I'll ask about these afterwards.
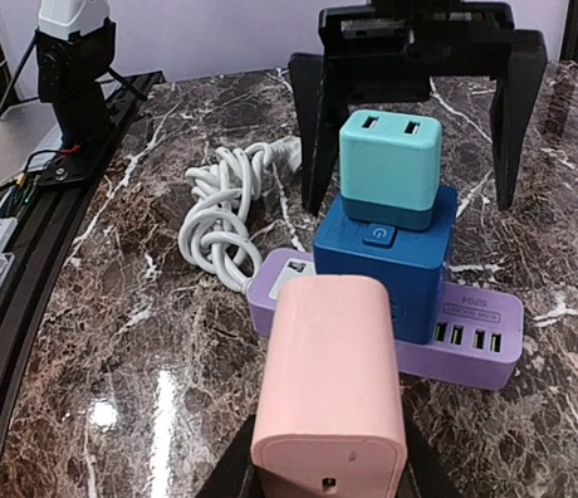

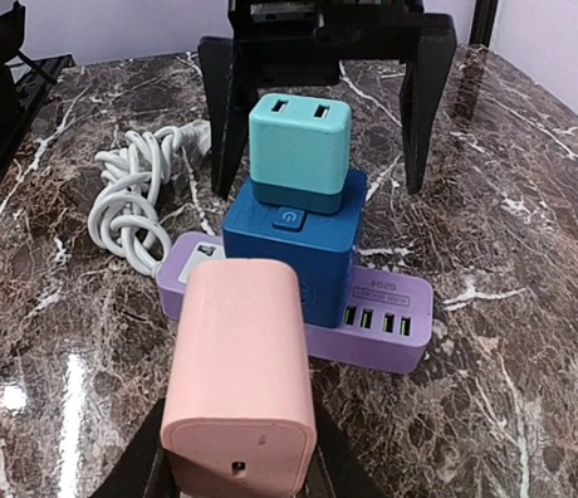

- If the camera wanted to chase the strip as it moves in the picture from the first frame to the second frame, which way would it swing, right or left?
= left
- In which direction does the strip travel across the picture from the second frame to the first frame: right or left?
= right
